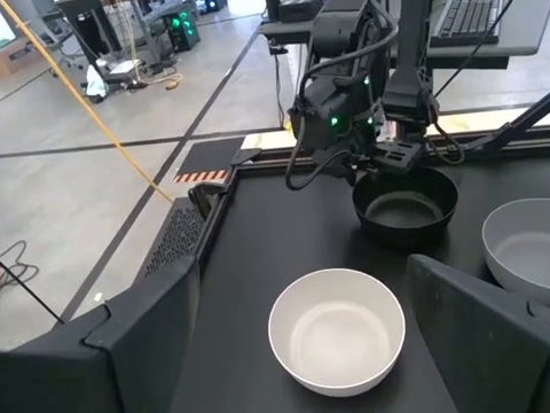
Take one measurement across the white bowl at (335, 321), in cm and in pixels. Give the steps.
Actual size ≈ 15.9 cm
Opposite edges: (295, 376), (381, 283)
Apparent size = sqrt((381 - 295)^2 + (376 - 283)^2) = 127 px
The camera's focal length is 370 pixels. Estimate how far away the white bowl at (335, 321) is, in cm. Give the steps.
Distance from the camera = focal length * actual size / apparent size = 370 * 15.9 / 127 = 46.3 cm
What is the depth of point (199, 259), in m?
0.636
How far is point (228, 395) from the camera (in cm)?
46.0
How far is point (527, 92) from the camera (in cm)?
241.5
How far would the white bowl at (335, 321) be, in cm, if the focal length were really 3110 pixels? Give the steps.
Distance from the camera = focal length * actual size / apparent size = 3110 * 15.9 / 127 = 389.4 cm
